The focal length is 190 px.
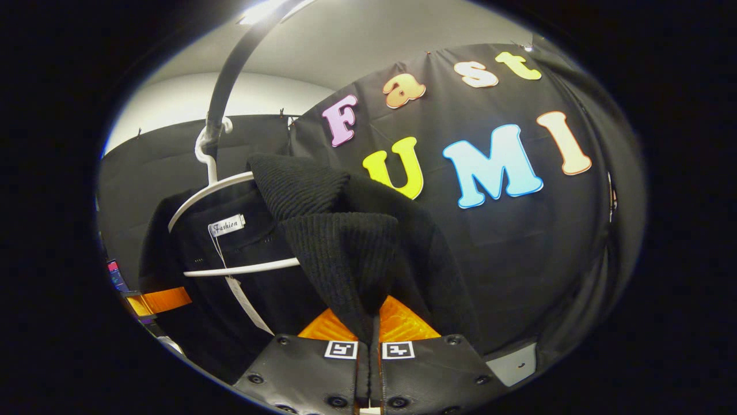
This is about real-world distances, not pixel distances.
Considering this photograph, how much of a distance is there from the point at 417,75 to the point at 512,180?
2.271ft

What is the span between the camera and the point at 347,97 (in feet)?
2.824

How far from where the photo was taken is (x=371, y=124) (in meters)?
0.830

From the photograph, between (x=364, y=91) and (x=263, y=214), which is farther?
(x=364, y=91)

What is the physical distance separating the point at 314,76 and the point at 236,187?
2.742 metres

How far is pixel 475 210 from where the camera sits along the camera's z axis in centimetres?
63.4

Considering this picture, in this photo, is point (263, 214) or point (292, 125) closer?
point (263, 214)

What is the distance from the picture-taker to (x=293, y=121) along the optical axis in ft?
3.691

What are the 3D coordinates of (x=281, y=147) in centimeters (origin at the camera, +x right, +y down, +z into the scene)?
(-58.4, -47.3, 104.4)

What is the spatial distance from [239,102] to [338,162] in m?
1.799

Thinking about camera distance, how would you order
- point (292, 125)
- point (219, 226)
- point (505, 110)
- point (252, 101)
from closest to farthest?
1. point (219, 226)
2. point (505, 110)
3. point (292, 125)
4. point (252, 101)

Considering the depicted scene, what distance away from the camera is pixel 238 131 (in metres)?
0.826

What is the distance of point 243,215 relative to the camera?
0.152 m

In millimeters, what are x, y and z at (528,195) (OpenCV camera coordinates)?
(596, -71, 505)

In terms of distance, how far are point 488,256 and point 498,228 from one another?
0.430 feet

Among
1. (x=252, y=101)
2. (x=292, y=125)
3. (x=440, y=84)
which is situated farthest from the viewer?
(x=252, y=101)

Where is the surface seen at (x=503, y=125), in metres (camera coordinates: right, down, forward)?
(0.523, -0.382, 0.508)

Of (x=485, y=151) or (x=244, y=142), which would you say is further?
(x=244, y=142)

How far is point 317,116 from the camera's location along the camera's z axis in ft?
3.277

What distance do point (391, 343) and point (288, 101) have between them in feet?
8.709

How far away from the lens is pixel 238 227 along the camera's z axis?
0.151 meters

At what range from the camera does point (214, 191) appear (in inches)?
5.82

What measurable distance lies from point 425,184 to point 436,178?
0.053 m
